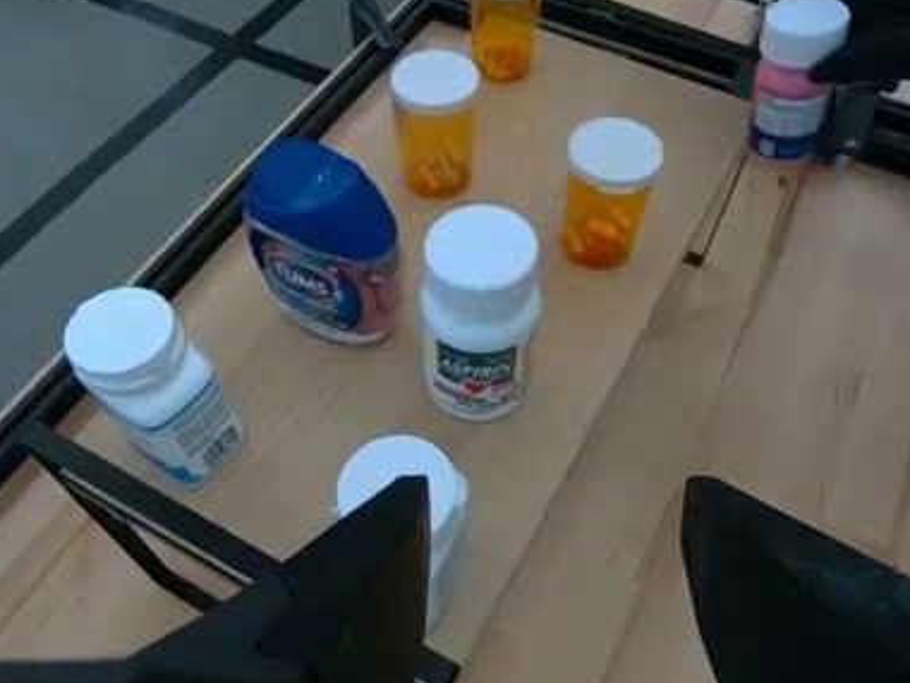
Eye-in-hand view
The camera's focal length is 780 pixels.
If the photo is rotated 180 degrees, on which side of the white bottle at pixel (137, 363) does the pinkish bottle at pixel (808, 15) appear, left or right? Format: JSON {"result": "left"}
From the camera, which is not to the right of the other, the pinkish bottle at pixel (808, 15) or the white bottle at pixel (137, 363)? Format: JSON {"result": "the white bottle"}
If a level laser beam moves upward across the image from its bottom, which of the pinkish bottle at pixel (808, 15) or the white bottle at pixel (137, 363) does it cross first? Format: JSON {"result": "the white bottle"}
